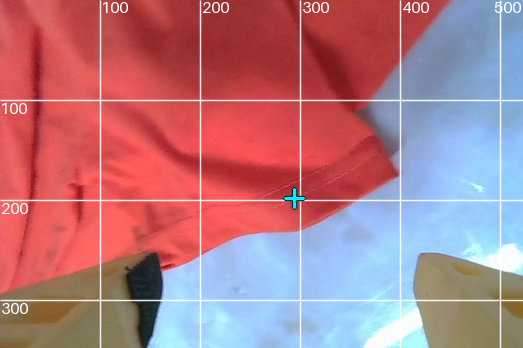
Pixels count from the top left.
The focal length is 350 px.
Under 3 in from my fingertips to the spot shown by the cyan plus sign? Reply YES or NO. YES
